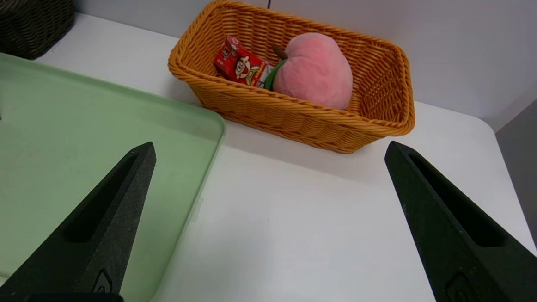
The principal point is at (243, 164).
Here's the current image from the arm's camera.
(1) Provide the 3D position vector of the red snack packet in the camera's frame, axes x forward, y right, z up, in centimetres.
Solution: (40.6, 0.4, 12.9)
